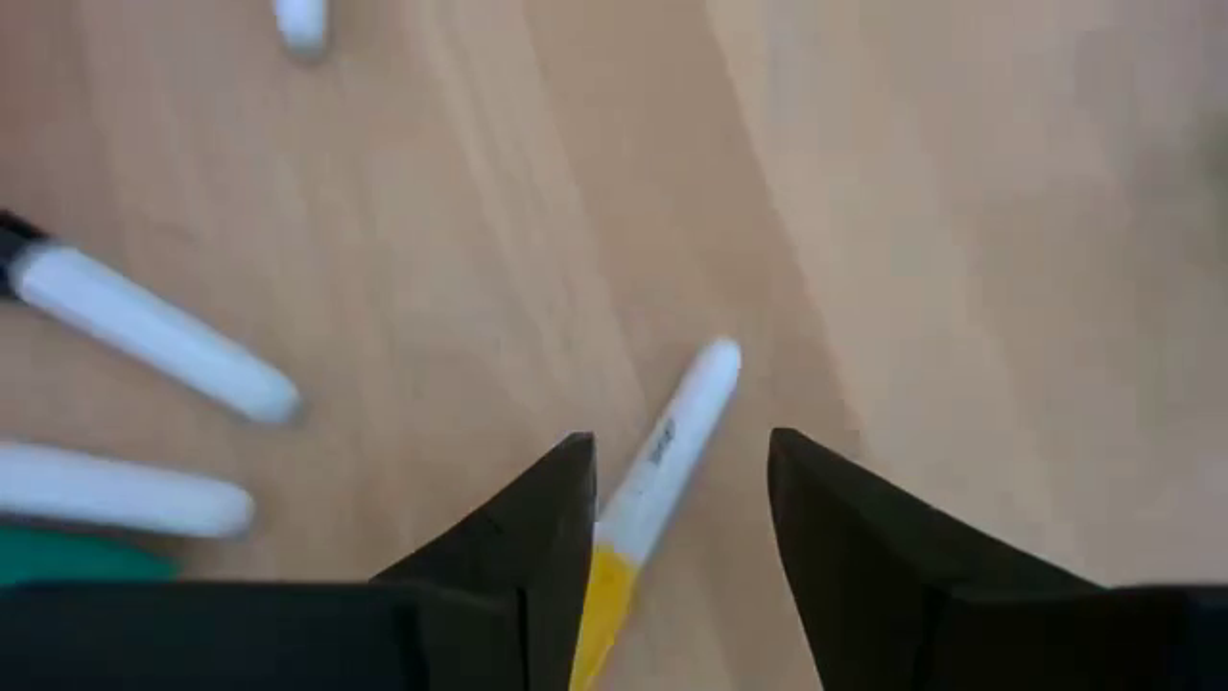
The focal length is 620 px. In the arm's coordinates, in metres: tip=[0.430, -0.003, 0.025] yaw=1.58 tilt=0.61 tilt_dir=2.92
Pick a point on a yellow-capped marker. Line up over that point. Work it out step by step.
Yellow-capped marker: at (653, 478)
Where the gripper would land: (648, 460)
Offset right in the picture ≈ 0.002 m
Offset up in the picture ≈ -0.004 m
Picture right, in the arm's axes = (cos(yaw), sin(yaw)) = (cos(1.58), sin(1.58)) = (-0.009, 1.000)
Picture up, in the arm's axes = (-sin(yaw), cos(yaw)) = (-1.000, -0.009)
Move = offset right × picture right + offset up × picture up = 0.002 × (-0.009, 1.000) + (-0.004) × (-1.000, -0.009) = (0.004, 0.002) m
Target = tip + move = (0.430, -0.003) + (0.004, 0.002) = (0.434, -0.001) m
Length of the move = √(0.004² + 0.002²) = 0.004 m
Already lined up (within 0.02 m)? 0.004 < 0.02, so yes
